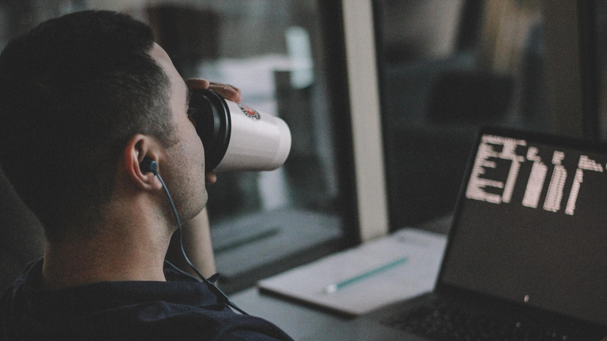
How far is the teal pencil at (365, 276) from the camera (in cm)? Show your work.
Edges: (324, 291), (407, 259)
True size parallel to the image plane ~ 13.0 cm
Apparent size = sqrt((407 - 324)**2 + (291 - 259)**2) = 89 px
Focal length ~ 1470 px
Depth = focal length * true size / apparent size = 1470 * 13.0 / 89 = 214.7 cm
